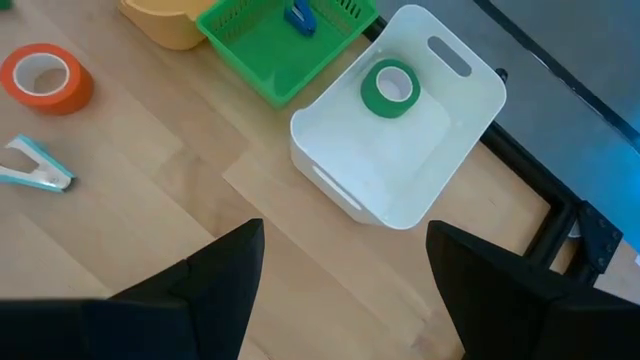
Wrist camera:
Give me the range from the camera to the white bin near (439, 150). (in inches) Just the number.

14.4

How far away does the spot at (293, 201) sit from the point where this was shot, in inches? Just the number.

13.2

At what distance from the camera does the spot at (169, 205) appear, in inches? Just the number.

12.3

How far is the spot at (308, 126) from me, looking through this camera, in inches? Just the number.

13.7

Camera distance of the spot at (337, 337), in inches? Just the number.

12.5

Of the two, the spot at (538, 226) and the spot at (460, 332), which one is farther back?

spot at (538, 226)

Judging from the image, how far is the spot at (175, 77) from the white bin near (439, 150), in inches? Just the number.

11.7

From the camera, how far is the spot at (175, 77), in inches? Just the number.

13.3

